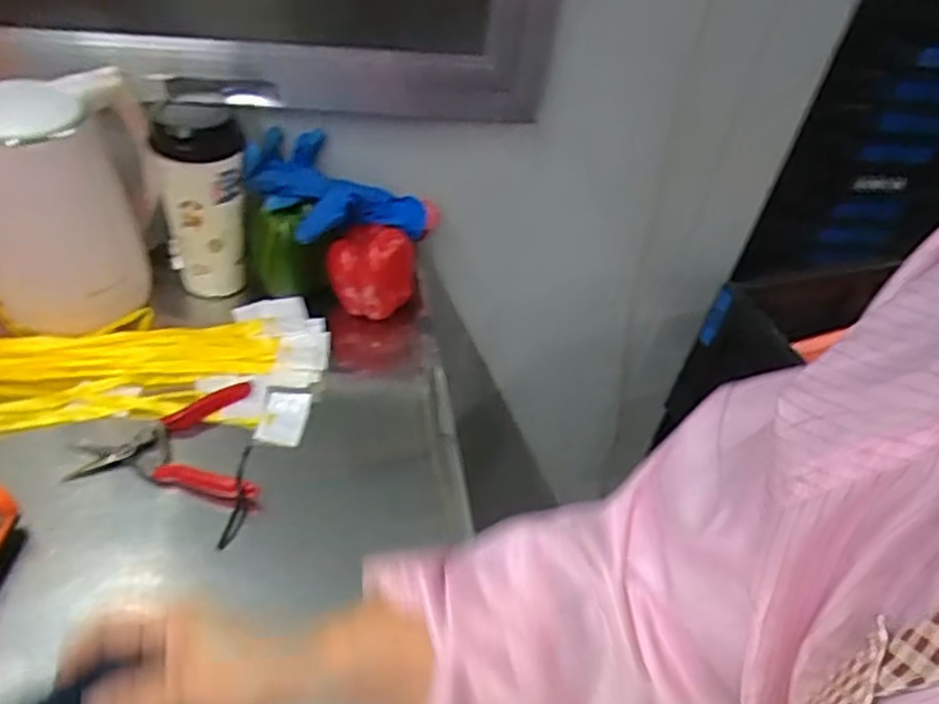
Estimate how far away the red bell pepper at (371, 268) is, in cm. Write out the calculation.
Opposite edges: (371, 224), (371, 322)
Physical size parallel to the image plane ≈ 10.3 cm
Size in the image = 322 - 224 = 98 px
Focal length ≈ 740 px
Distance from the camera = focal length × physical size / size in the image = 740 × 10.3 / 98 = 77.8 cm
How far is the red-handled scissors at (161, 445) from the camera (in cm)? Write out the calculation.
Opposite edges: (64, 481), (250, 384)
Physical size parallel to the image plane ≈ 18.4 cm
Size in the image = √((250 - 64)² + (481 - 384)²) = 210 px
Distance from the camera = focal length × physical size / size in the image = 740 × 18.4 / 210 = 64.8 cm
